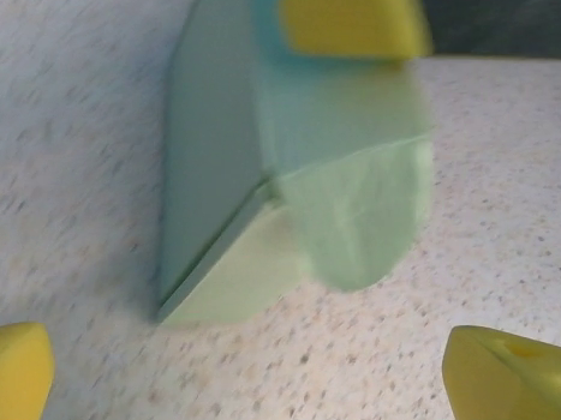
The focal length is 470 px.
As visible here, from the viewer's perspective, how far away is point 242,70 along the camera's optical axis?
0.466ft

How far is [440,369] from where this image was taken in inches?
9.48

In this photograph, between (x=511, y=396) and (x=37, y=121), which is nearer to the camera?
(x=511, y=396)

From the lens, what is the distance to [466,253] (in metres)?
0.291

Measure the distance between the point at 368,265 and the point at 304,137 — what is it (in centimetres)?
3.5

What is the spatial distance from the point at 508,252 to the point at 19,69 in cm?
30.5

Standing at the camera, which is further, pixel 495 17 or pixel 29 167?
pixel 29 167

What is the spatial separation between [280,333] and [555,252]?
213mm

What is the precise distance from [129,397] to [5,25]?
0.667ft

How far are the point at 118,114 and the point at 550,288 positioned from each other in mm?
278

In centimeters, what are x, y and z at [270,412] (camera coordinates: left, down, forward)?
(0.4, 8.2, 19.6)

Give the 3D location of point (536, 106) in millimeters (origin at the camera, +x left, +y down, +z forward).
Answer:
(-224, -92, 424)

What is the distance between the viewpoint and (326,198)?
0.373ft

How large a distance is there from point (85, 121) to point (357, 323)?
0.168 m

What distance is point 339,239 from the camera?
0.114 m

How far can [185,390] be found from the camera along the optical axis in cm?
18.6

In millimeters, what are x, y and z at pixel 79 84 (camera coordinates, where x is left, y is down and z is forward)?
(107, -67, 237)

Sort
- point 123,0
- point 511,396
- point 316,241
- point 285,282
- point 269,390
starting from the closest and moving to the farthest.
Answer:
point 511,396 → point 316,241 → point 285,282 → point 269,390 → point 123,0

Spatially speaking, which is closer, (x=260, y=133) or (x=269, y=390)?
(x=260, y=133)

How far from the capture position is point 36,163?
0.674ft

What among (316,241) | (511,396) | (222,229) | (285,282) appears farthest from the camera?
(285,282)

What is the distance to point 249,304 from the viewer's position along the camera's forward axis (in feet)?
0.609

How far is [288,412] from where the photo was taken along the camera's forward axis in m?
0.199
